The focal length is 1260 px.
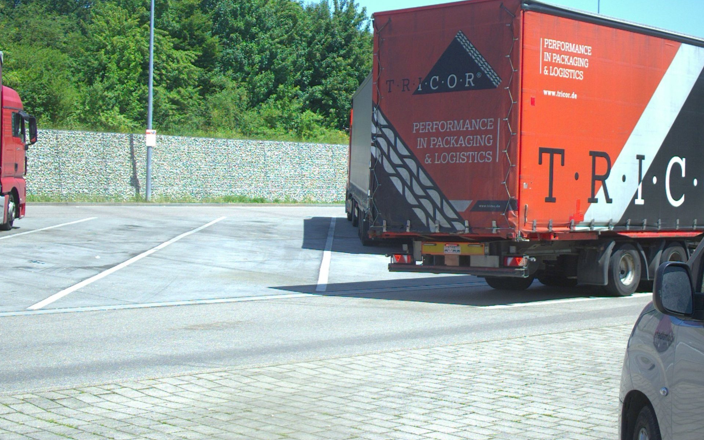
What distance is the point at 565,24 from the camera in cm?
1685

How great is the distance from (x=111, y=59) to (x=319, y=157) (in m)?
9.84

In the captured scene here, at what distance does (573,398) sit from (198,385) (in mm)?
2596

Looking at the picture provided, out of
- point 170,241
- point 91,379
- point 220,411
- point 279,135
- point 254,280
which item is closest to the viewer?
point 220,411

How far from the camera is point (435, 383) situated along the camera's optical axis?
362 inches

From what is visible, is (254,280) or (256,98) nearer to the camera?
(254,280)

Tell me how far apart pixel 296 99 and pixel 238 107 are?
3.18 m

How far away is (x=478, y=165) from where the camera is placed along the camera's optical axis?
16476mm

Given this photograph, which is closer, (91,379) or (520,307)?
(91,379)

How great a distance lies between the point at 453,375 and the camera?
31.6 ft

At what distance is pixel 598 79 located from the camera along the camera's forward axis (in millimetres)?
17457

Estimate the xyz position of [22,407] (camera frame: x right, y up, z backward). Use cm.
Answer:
(-200, -113, -765)

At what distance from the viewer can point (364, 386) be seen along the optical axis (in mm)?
8920

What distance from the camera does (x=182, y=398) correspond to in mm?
8230

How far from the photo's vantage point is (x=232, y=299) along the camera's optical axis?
1747cm

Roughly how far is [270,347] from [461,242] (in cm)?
649

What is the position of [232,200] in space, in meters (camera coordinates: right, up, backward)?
(-4.69, 0.76, -49.63)

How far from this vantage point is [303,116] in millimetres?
57620

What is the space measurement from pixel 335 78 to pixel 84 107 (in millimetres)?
14836

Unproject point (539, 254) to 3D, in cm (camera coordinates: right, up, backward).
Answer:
(265, -48, -1781)

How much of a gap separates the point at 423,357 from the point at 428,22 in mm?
7675

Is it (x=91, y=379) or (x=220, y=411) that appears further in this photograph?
(x=91, y=379)

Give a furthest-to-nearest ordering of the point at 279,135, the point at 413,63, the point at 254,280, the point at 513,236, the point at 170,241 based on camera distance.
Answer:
1. the point at 279,135
2. the point at 170,241
3. the point at 254,280
4. the point at 413,63
5. the point at 513,236
